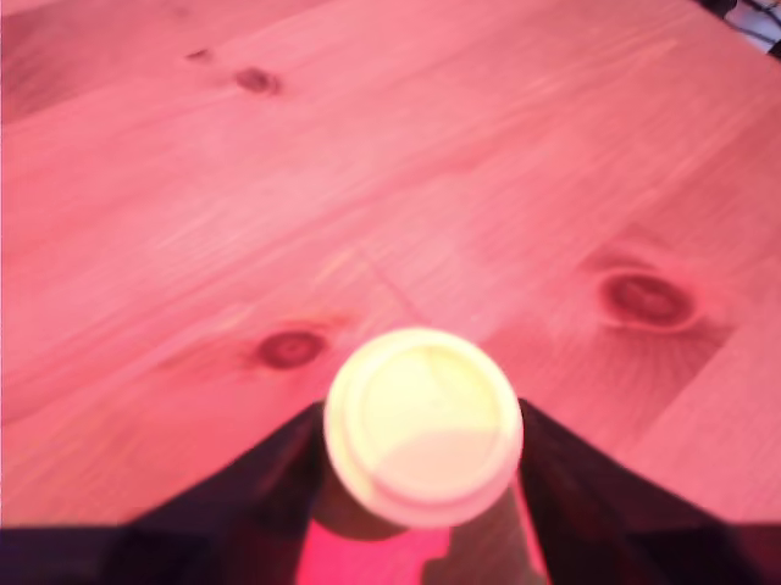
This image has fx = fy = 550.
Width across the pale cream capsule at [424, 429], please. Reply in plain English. Width-wise, the pale cream capsule at [424, 429] comes in at 3.5 cm.
